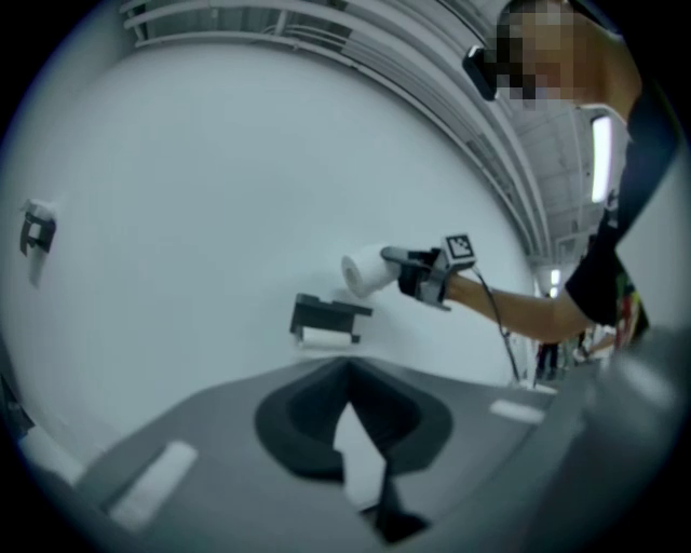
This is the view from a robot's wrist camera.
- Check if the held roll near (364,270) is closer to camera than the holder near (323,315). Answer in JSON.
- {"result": true}
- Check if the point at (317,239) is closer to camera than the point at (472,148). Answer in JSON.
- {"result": true}
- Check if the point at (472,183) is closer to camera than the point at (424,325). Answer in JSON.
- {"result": false}
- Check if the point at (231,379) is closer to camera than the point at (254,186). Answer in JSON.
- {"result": true}
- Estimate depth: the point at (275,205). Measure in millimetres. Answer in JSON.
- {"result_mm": 401}
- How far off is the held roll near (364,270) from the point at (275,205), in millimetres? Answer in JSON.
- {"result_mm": 299}
